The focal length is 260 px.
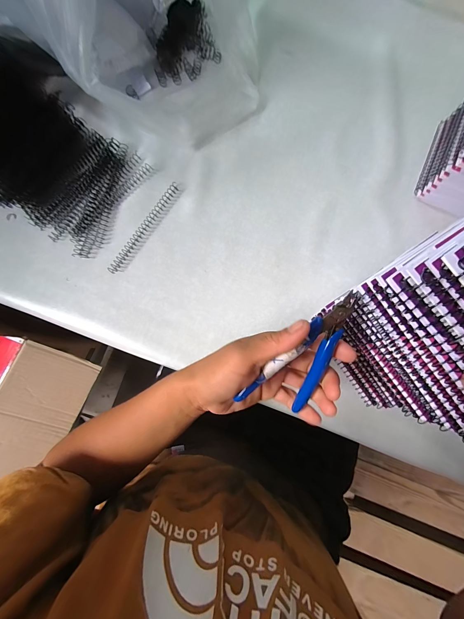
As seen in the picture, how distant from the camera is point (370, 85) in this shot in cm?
40.1

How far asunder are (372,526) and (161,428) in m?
1.008

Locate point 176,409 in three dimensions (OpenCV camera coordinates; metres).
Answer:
(-0.049, 0.089, 0.228)

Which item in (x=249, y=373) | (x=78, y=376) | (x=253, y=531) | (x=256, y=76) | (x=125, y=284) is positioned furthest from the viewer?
(x=78, y=376)

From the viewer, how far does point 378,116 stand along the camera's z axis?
0.390 meters

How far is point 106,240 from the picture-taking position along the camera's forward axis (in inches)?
14.47

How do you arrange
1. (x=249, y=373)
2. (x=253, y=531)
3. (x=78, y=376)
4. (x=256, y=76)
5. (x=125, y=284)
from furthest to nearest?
(x=78, y=376) > (x=256, y=76) > (x=125, y=284) > (x=253, y=531) > (x=249, y=373)

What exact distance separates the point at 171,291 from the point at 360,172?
0.328 meters

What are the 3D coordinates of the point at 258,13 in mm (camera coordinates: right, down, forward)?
(45, -497, 431)

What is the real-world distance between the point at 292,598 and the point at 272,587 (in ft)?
0.063

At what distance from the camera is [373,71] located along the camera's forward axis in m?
0.405

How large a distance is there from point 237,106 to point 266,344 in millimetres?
392

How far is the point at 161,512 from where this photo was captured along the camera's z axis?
0.223m

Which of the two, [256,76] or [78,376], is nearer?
[256,76]

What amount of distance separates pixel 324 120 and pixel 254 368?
40.5cm

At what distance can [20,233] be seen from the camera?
1.232ft

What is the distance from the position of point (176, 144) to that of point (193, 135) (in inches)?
1.13

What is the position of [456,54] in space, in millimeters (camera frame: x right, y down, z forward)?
(346, -392, 395)

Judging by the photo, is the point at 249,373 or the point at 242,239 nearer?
the point at 249,373

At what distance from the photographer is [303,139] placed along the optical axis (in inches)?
15.22

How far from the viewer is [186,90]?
0.395m

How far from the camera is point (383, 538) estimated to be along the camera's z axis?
2.682 feet

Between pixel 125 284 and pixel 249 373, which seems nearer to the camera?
pixel 249 373
